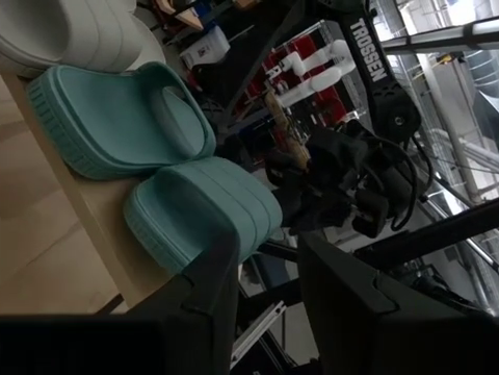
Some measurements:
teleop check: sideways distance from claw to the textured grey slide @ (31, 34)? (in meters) Left by 0.142 meters.
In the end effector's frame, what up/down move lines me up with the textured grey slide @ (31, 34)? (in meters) Up by 0.076 meters.
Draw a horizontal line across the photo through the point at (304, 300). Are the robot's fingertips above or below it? Above.
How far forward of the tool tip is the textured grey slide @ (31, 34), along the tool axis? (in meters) 0.137 meters.
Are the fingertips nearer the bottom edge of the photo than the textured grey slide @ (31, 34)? Yes.
